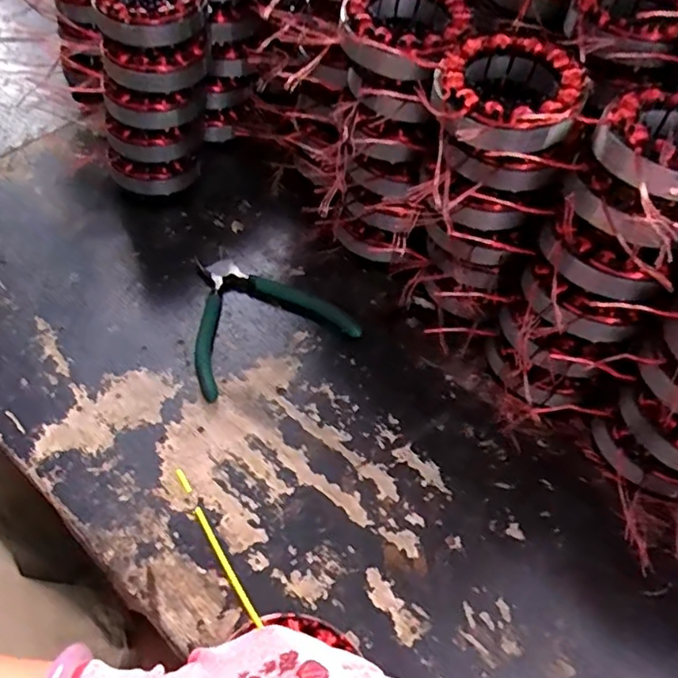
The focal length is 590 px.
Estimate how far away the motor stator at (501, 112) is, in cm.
36.1
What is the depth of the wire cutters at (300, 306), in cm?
47.5
